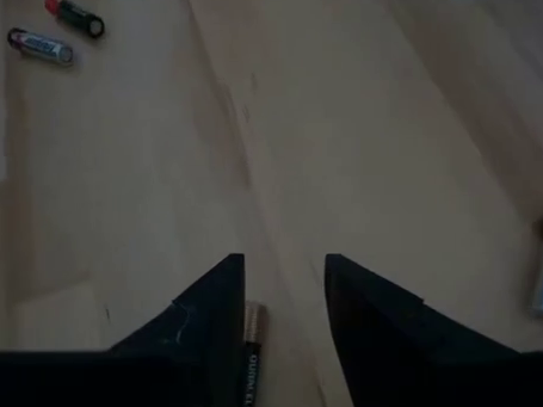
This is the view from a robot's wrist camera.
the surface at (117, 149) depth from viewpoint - 22.0 centimeters.
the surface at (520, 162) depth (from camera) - 19.0 centimeters.
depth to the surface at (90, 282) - 19.0 centimeters.
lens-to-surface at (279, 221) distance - 19.2 centimeters.
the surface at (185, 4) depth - 26.1 centimeters.
